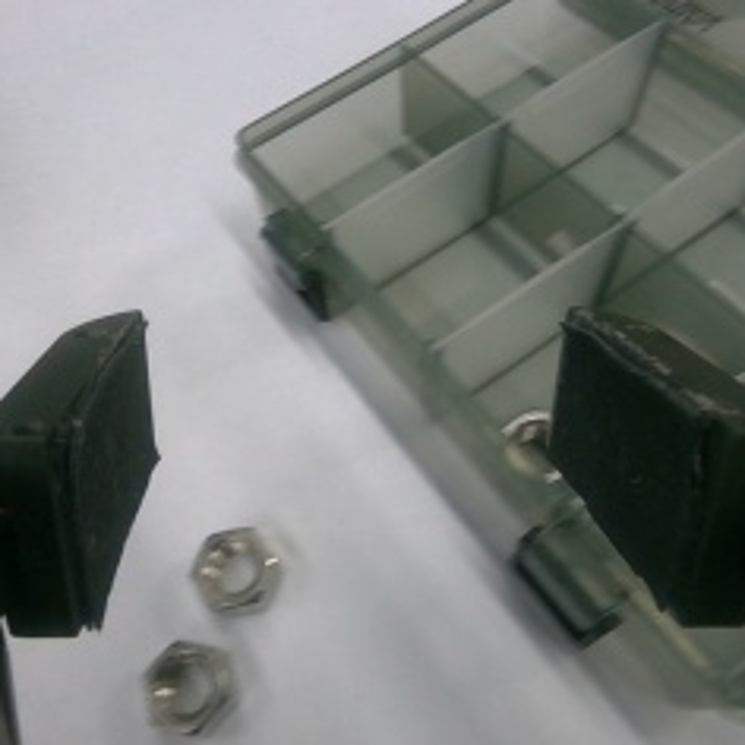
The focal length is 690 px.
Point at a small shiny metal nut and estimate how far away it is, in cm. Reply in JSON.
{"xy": [187, 677], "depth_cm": 17.8}
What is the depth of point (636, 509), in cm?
8.6
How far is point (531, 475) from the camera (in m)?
0.152
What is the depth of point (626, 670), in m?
0.166
